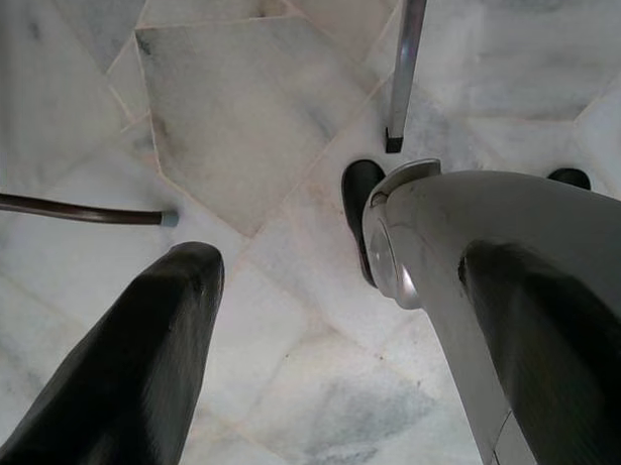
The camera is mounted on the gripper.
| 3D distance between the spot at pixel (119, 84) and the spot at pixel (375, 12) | 15 in |
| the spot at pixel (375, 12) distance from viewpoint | 22 in |
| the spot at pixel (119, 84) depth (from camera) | 24 in |
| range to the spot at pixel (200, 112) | 24 in |
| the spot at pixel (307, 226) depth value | 24 in |
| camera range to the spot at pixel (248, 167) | 24 in |
